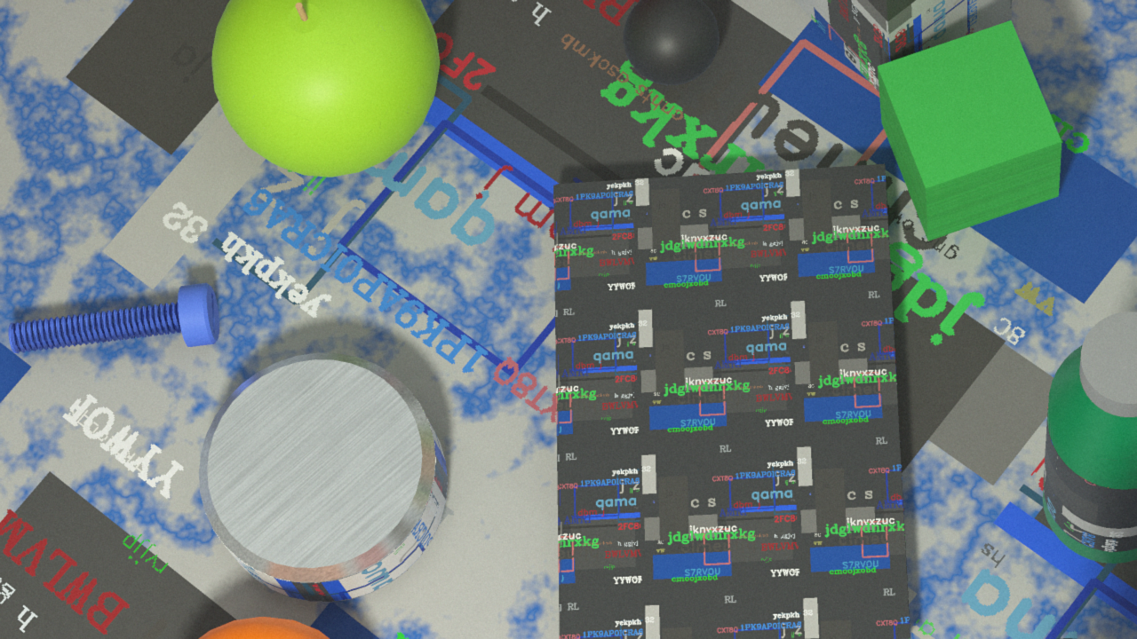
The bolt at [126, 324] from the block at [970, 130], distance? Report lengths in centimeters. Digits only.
31.5

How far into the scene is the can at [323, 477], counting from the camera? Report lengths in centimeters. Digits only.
109.4

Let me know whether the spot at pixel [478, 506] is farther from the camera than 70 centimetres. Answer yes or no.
Yes.

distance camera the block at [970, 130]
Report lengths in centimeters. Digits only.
109.2

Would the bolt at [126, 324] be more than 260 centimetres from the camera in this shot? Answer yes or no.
No.

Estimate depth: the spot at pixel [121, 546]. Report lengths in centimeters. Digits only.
113.2

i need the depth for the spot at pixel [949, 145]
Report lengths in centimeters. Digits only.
109.1

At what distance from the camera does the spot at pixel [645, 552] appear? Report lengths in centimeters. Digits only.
109.0

